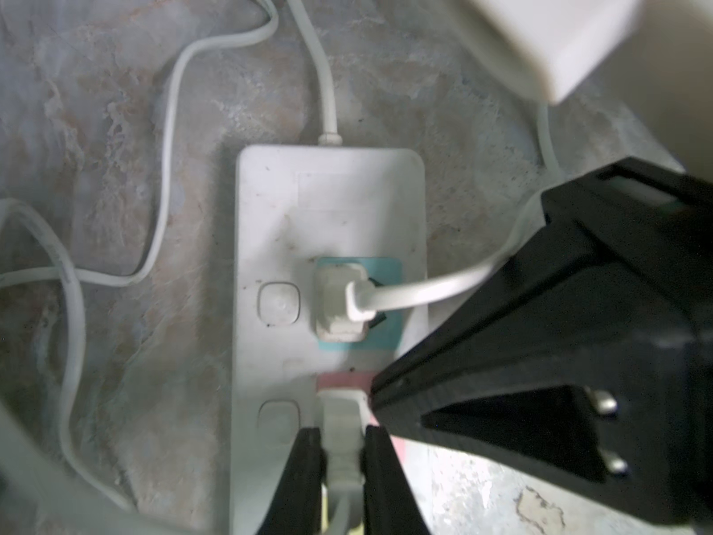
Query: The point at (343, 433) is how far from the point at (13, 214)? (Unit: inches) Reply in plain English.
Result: The direct distance between the point at (13, 214) and the point at (343, 433) works out to 6.9 inches.
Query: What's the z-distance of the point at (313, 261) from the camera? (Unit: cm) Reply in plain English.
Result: The estimated depth of the point at (313, 261) from the camera is 11.7 centimeters.
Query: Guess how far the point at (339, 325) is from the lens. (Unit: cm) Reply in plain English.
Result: The point at (339, 325) lies at roughly 10.9 centimeters from the camera.
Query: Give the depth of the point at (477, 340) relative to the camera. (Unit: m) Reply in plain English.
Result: The point at (477, 340) is at a depth of 0.084 meters.
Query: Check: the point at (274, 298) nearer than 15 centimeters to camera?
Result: Yes
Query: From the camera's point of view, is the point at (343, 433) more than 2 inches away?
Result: Yes
